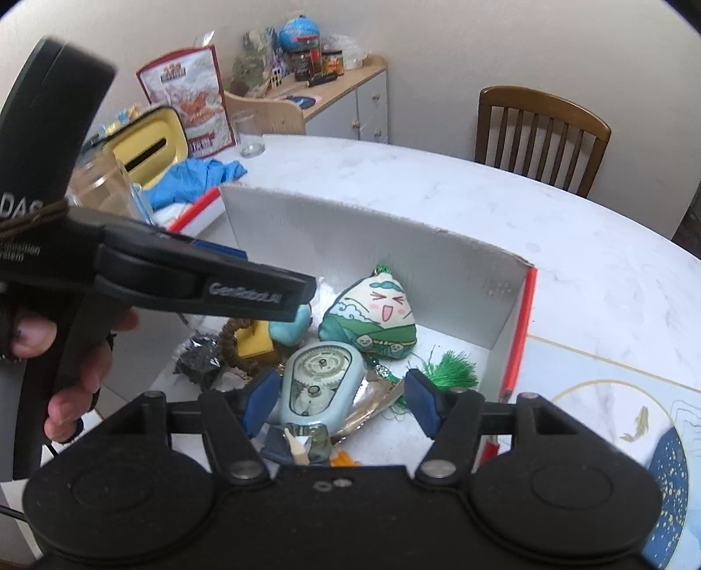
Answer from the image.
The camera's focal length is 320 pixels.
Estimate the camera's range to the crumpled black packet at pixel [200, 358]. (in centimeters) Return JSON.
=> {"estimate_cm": 26.4}
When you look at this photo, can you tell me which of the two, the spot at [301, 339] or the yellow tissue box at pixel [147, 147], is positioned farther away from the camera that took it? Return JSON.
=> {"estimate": "yellow tissue box at pixel [147, 147]"}
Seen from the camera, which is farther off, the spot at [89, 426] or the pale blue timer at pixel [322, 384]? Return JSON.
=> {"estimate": "spot at [89, 426]"}
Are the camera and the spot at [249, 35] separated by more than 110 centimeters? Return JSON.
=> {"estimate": false}
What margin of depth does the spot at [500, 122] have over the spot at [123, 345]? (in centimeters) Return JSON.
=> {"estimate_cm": 61.5}
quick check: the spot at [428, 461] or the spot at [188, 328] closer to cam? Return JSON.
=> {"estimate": "spot at [428, 461]"}
